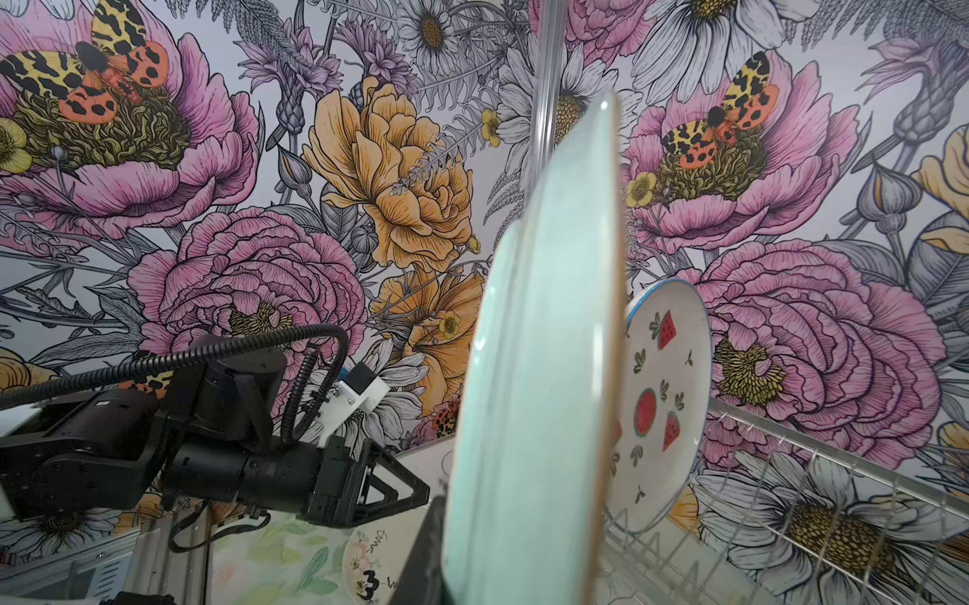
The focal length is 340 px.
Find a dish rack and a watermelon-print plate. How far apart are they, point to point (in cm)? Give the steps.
Dish rack: at (657, 568), depth ≈ 54.6 cm
Watermelon-print plate: at (657, 431), depth ≈ 32.3 cm
Difference in the image plane ≈ 30.0 cm
Depth difference = 54.6 − 32.3 = 22.3 cm
Total distance = √(difference in the image plane² + depth difference²) = √(30.0² + 22.3²) = 37.4 cm
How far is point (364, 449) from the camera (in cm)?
29.5
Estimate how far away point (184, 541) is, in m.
0.554
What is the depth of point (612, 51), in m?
0.649
